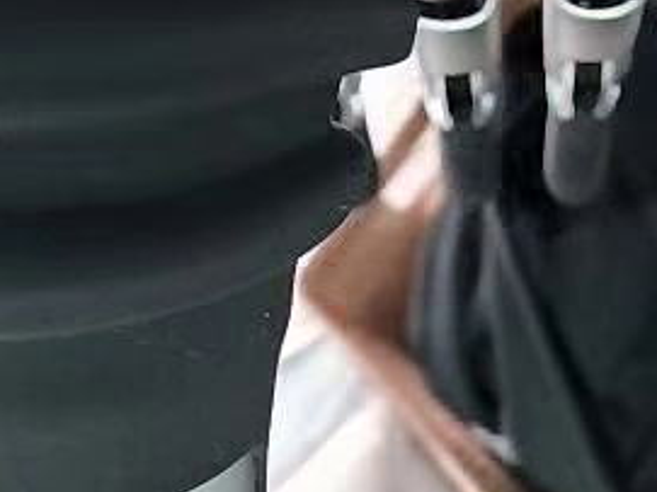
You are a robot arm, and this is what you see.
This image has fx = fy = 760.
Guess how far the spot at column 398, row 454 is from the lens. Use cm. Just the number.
44.2
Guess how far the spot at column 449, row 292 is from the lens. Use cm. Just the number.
39.5
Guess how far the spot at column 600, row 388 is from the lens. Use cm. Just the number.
34.7
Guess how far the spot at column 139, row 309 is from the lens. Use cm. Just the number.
4.9
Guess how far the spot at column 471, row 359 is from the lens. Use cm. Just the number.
37.5
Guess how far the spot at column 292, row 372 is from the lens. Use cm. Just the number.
86.3
